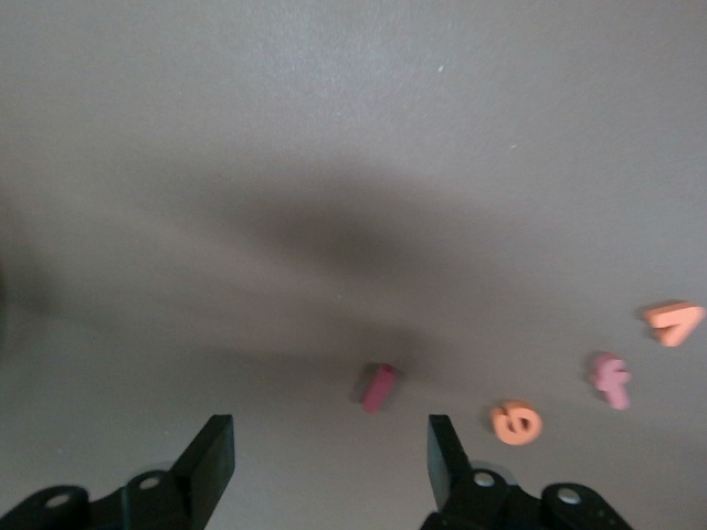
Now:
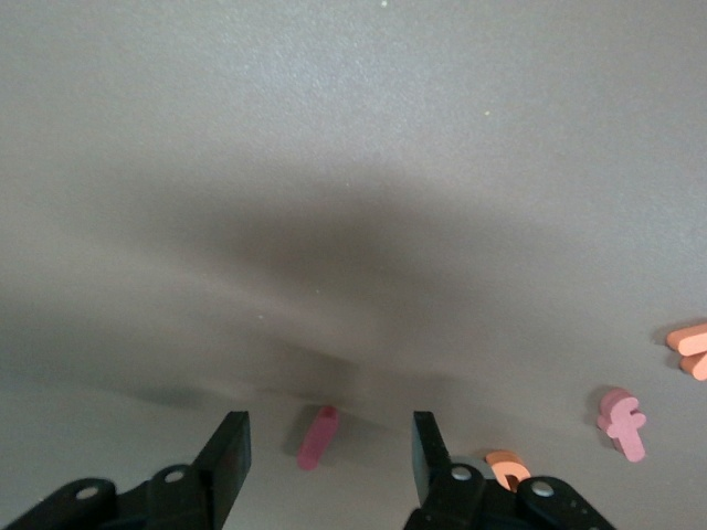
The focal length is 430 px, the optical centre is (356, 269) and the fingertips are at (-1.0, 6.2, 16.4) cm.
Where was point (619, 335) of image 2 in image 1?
[607, 311]
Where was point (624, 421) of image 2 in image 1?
[612, 378]
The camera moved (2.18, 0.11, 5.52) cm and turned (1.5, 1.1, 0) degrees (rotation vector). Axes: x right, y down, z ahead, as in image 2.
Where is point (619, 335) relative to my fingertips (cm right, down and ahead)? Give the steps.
In image 1: (607, 311)
Lens distortion: small
Without the rotation = (607, 311) rotated by (-1.5, -1.1, 0) degrees = (597, 322)
Shift in x = 597 - 619 = -22 px
Pixels from centre = 597 - 356 = 241 px
Depth = (focal length × move right - pixels from centre × move ahead) / shift = (430 × 2.18 - 241 × 5.52) / (-22) = (937.4 - 1330.32) / (-22) = -392.92 / (-22) = 17.9 cm
Right of the camera ≈ 11.1 cm
Down from the camera ≈ 2.8 cm
Offset = (right, down, depth) - fingertips = (11.1, 2.8, 17.9) - (-1.0, 6.2, 16.4) = (12.1, -3.4, 1.5) cm
If I closed now, would that point be between the fingertips? no
